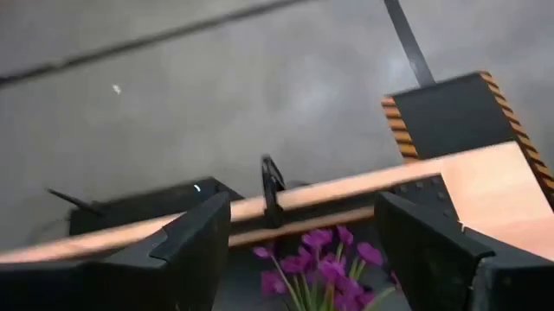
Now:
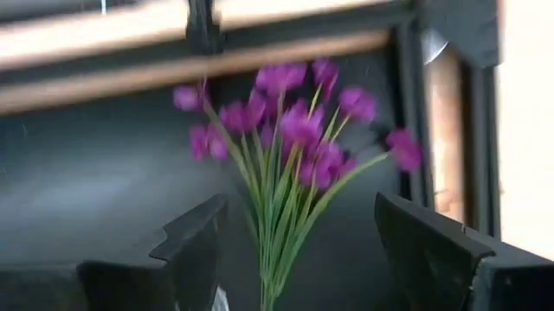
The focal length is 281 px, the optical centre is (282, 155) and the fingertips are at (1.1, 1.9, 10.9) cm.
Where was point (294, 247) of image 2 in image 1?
out of view
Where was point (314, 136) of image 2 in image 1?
[340, 274]
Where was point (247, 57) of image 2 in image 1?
[297, 227]
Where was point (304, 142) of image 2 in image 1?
[334, 278]
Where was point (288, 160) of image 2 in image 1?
[326, 293]
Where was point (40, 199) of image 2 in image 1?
out of view
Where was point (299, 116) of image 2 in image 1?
[329, 261]
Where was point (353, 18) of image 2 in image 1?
[357, 201]
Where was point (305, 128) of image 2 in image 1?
[333, 268]
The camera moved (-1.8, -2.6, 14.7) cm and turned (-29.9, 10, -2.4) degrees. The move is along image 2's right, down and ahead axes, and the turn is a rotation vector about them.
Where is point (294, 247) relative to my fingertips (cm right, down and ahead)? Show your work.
Same point in image 1: out of view, so can't triangulate
Depth ≈ 24.0 cm
Right of the camera = (x - centre x) · depth / focal length = (294 - 282) · 24.0 / 281 = 1.0 cm
Down from the camera = (y - centre y) · depth / focal length = (247 - 155) · 24.0 / 281 = 7.9 cm
From the fingertips = (right, down, depth) - fingertips = (1.0, 7.9, 24.0) - (1.1, 1.9, 10.9) = (-0.1, 6.0, 13.1) cm
Between the fingers? no
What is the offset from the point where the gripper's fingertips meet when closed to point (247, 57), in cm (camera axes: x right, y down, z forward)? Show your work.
Same point in image 1: (297, 227)
Lens distortion: small, but there's too little parallax to triangulate reliably
Depth ≈ 20.9 cm
Right of the camera = (x - centre x) · depth / focal length = (247 - 282) · 20.9 / 281 = -2.6 cm
Down from the camera = (y - centre y) · depth / focal length = (57 - 155) · 20.9 / 281 = -7.3 cm
From the fingertips = (right, down, depth) - fingertips = (-2.6, -7.3, 20.9) - (1.1, 1.9, 10.9) = (-3.7, -9.2, 10.0) cm
Between the fingers? no
